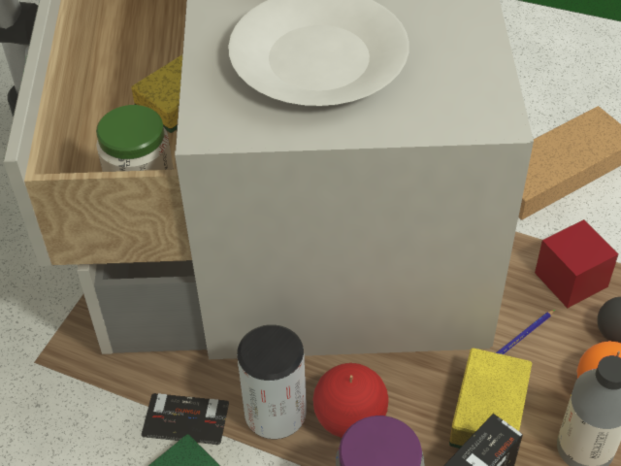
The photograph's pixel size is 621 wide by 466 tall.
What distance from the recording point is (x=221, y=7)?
106.1 centimetres

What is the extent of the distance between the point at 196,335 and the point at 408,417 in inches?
9.78

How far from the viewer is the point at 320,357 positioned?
1168 mm

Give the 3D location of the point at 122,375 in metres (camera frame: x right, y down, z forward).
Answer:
(-0.208, 0.157, 1.158)

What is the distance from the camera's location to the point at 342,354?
1.170m

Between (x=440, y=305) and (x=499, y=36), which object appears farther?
(x=440, y=305)

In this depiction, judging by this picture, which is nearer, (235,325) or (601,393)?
(601,393)

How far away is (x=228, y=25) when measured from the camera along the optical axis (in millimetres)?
1042

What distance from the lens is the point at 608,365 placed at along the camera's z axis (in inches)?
38.53

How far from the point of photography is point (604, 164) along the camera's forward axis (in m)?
1.324

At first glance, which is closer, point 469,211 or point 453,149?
point 453,149

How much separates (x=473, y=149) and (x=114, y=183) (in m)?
0.329

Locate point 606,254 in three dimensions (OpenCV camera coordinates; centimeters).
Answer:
(33.5, 2.5, 117.8)

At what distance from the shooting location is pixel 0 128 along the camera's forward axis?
4.659 ft

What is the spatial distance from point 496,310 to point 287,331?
0.234 m

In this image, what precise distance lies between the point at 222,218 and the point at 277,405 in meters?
0.201

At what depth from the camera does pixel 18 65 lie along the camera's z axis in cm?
135.5
